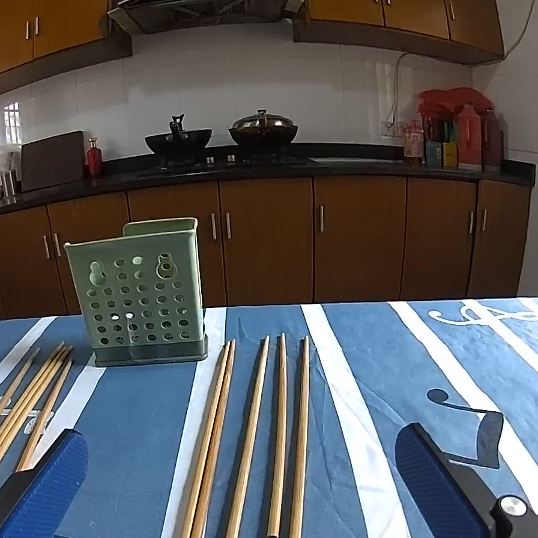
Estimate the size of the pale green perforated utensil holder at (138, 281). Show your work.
Actual span ≈ 15.3 cm
Edge pixels: (129, 223), (141, 363)
Span in the image = √((141 − 129)² + (363 − 223)²) = 141 px
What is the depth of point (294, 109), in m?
1.709
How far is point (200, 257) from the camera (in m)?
1.501
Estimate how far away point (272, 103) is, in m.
1.696
